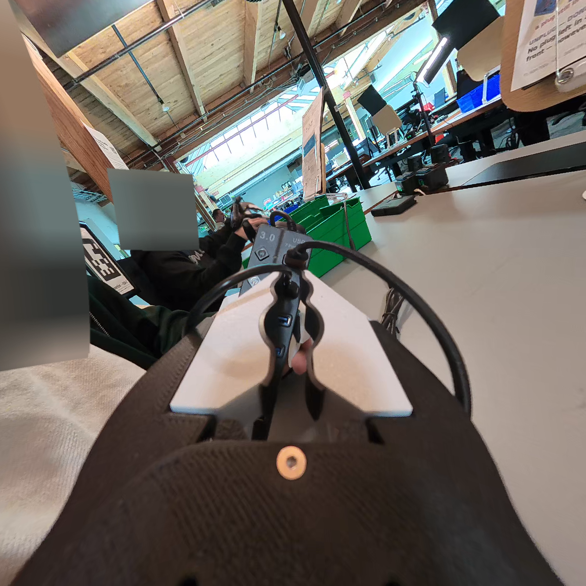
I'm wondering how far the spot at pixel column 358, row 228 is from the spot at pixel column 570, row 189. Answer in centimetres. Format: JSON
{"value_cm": 31}
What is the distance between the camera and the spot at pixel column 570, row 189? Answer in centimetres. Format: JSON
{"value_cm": 33}
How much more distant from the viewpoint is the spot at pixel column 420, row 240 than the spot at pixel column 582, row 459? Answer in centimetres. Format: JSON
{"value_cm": 31}
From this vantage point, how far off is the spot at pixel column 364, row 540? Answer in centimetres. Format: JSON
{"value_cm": 4}
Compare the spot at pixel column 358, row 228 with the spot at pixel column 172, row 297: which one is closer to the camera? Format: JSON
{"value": "spot at pixel column 358, row 228"}
